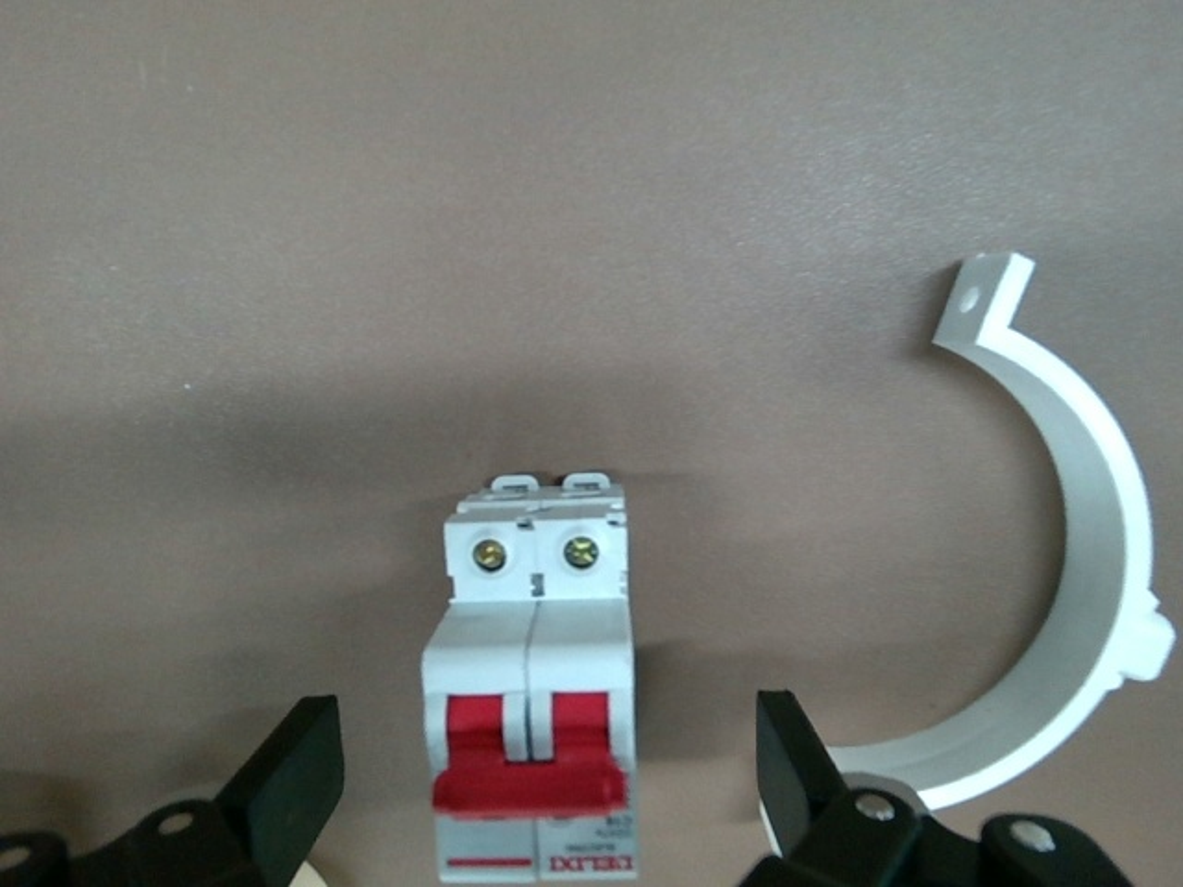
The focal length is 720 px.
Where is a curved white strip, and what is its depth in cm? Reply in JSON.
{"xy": [1106, 636], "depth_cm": 16.4}
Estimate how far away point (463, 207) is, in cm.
16.9
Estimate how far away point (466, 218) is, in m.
0.169
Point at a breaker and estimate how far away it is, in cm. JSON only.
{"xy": [527, 656], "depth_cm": 12.0}
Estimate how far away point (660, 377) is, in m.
0.175
